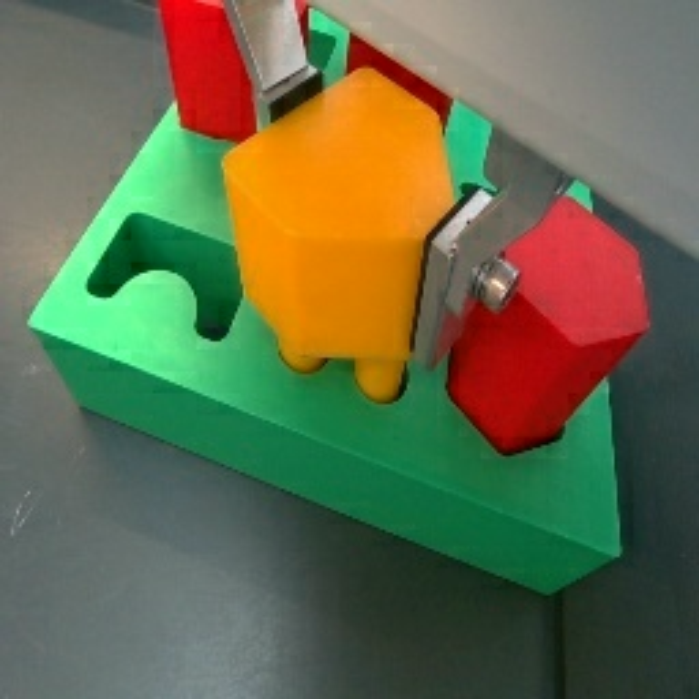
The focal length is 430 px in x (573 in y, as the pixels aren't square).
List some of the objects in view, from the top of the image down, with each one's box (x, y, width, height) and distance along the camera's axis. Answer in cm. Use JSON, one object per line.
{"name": "red hexagonal block", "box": [158, 0, 99, 142], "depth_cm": 20.2}
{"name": "green block with holes", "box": [30, 109, 590, 484], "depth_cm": 16.8}
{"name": "red hexagonal block", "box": [448, 199, 202, 254], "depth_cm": 13.8}

